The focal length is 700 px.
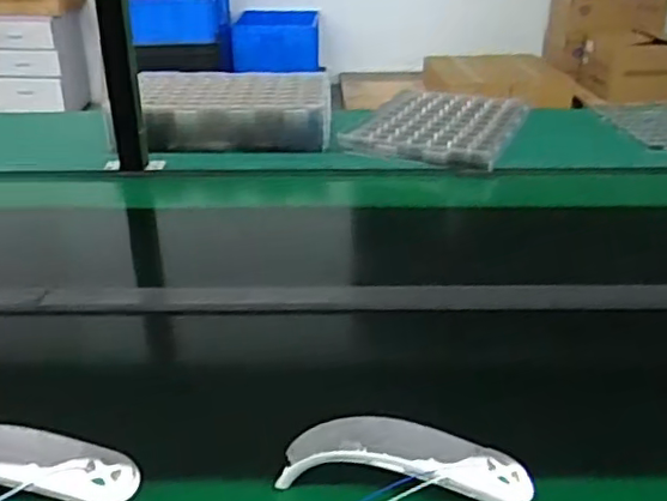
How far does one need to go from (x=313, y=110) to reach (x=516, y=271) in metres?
1.026

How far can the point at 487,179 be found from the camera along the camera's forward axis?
115.4 cm

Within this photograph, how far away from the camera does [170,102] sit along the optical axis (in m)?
1.240

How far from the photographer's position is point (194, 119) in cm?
119.8

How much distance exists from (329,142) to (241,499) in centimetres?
77.6

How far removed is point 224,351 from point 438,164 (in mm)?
515

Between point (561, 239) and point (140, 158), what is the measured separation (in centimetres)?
120.2

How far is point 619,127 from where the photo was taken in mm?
1274

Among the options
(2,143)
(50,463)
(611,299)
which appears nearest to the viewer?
(50,463)

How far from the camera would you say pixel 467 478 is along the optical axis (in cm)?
53.4

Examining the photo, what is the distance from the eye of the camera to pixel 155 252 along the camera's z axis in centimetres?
126.8

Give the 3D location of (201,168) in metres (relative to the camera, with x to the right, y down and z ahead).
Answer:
(-0.232, -0.144, 1.231)

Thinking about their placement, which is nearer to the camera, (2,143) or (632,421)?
(632,421)

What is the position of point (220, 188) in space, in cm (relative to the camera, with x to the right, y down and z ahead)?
(-20.2, -11.0, 125.3)

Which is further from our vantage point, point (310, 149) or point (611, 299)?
point (611, 299)

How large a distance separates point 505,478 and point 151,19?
2561mm

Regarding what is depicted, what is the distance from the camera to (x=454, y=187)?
118.7cm

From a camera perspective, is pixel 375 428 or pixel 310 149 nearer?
pixel 375 428

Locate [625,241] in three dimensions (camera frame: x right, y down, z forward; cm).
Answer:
(74.9, -2.3, 180.4)

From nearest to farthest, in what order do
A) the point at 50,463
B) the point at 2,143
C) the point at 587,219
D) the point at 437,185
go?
the point at 50,463
the point at 437,185
the point at 587,219
the point at 2,143

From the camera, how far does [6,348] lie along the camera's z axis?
1.275 m

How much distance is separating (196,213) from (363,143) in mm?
326

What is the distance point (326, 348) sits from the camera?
1307 mm
